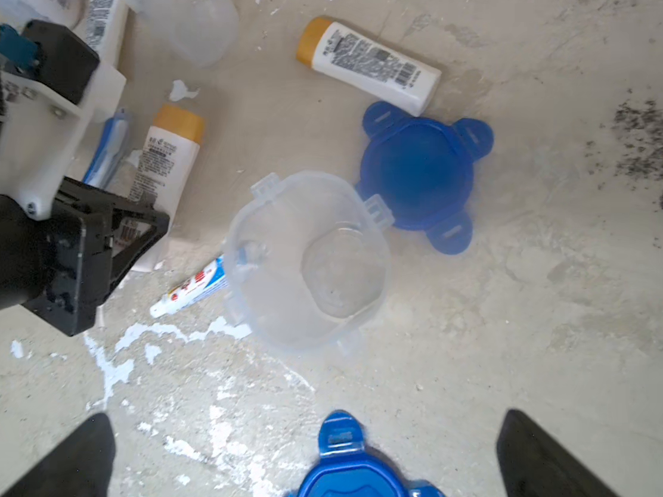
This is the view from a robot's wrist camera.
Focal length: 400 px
How long is the bottle @ (x=334, y=50) please?
Answer: It comes to about 11.8 cm.
